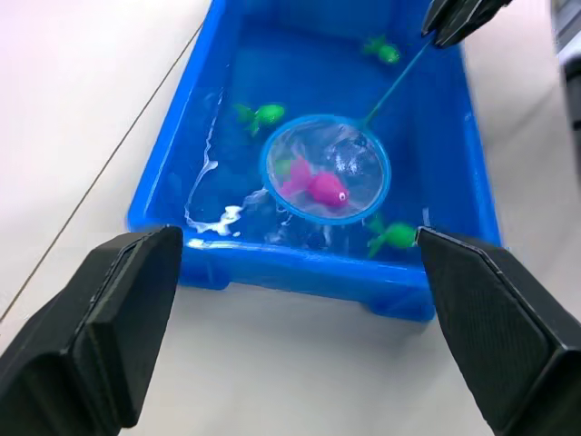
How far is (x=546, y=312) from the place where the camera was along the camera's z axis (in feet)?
0.195

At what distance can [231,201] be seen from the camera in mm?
256

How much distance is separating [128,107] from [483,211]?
0.303 m

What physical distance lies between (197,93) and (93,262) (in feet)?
0.642

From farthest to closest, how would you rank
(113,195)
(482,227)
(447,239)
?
1. (113,195)
2. (482,227)
3. (447,239)

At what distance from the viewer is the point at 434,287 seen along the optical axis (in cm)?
9.2

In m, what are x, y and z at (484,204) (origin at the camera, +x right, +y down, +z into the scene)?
(0.114, -0.008, 0.203)

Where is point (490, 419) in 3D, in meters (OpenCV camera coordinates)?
(0.040, 0.039, 0.069)

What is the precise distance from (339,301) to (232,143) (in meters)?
0.144

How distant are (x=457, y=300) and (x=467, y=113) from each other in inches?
7.59

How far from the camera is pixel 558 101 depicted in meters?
0.378

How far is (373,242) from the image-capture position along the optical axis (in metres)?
0.243

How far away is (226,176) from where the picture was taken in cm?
26.5

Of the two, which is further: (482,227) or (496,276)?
(482,227)

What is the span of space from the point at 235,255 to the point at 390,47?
264 mm

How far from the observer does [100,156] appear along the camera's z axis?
0.300m

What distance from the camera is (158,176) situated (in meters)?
0.195

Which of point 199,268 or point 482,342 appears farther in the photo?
point 199,268

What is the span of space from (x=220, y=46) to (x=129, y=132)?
0.364ft

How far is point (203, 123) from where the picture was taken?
0.258 meters

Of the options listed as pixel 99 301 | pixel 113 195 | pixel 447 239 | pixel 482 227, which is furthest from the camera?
pixel 113 195

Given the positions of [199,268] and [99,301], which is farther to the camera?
[199,268]

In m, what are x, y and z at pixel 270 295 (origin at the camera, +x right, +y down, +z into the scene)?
(-0.011, 0.052, 0.242)
